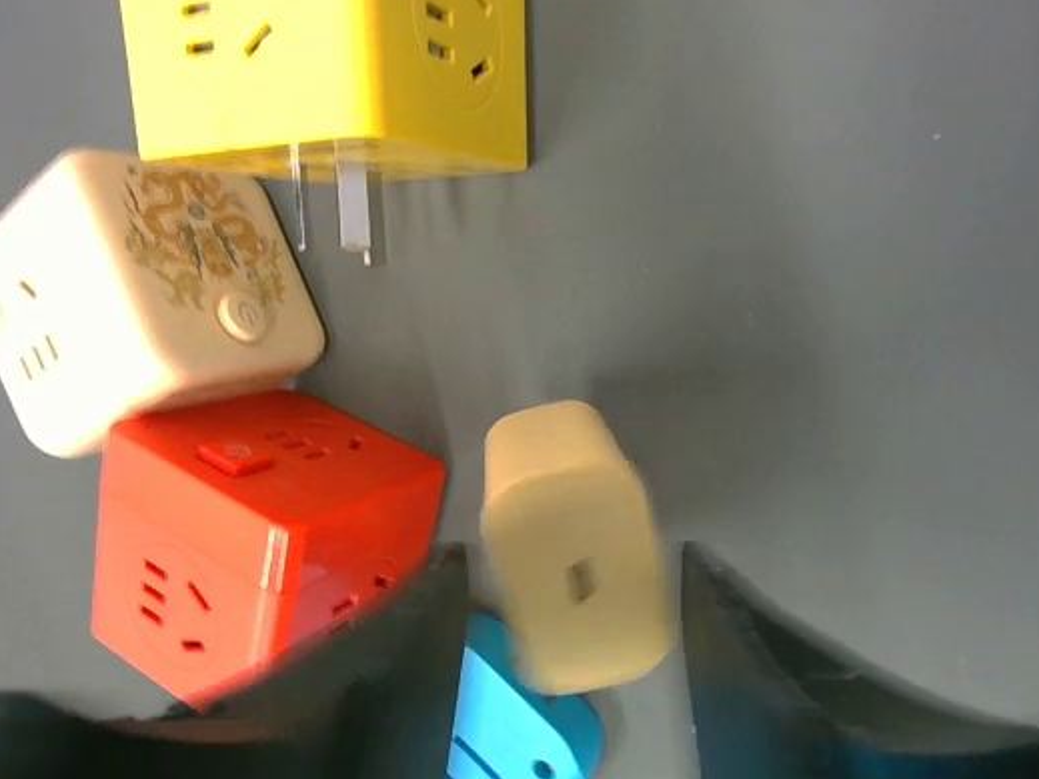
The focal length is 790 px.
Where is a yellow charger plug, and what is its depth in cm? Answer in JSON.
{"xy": [341, 81], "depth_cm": 12.8}
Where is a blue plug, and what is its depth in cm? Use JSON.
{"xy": [527, 749], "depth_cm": 19.7}
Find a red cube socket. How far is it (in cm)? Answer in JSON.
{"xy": [261, 515], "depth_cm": 16.0}
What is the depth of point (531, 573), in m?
0.136
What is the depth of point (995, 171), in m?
0.140
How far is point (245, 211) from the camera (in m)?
0.203
